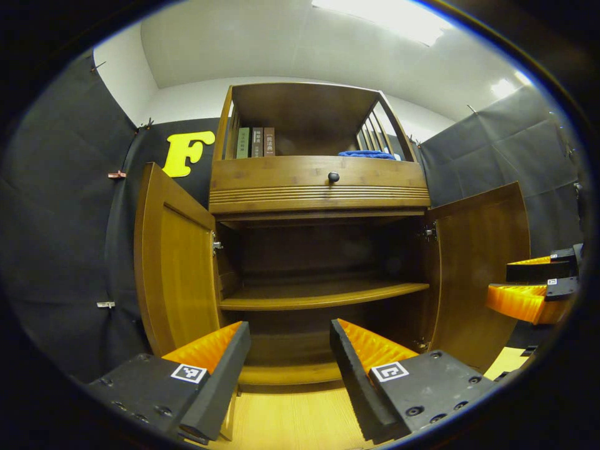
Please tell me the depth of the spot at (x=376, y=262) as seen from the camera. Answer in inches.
29.4 inches
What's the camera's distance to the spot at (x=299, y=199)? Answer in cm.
43.0 centimeters
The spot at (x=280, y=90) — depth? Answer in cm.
60.3 centimeters
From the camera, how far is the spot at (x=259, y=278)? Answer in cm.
72.9 centimeters
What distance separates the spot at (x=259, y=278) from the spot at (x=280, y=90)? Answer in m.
0.836 meters
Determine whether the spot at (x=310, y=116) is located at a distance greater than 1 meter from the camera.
no
